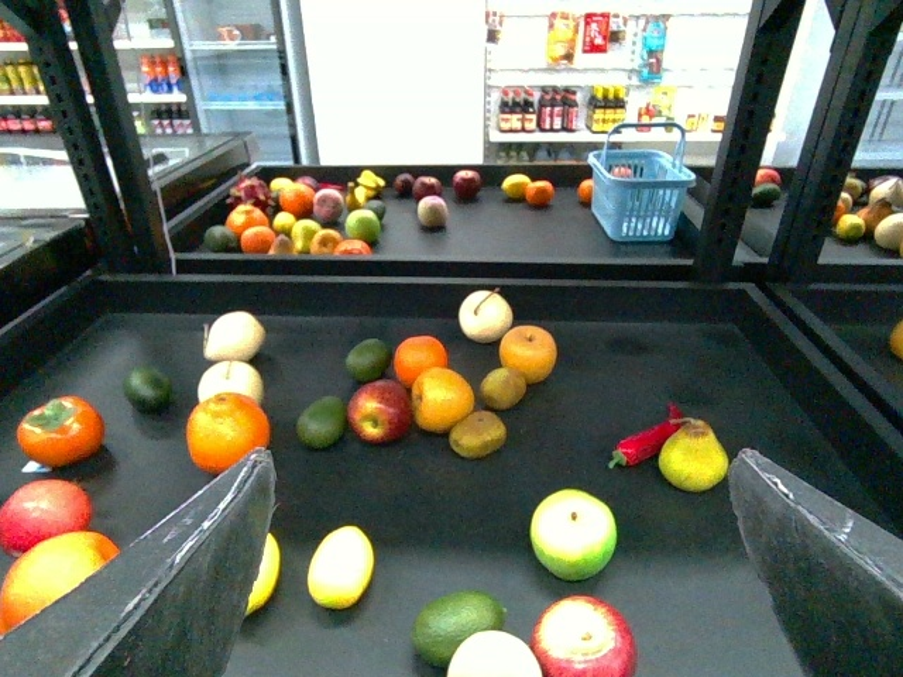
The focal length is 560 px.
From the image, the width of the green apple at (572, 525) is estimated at 82mm.
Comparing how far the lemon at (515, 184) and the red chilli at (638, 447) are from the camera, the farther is the lemon.
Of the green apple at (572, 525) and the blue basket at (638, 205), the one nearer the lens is the green apple.
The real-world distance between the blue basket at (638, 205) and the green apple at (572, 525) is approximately 1007mm.
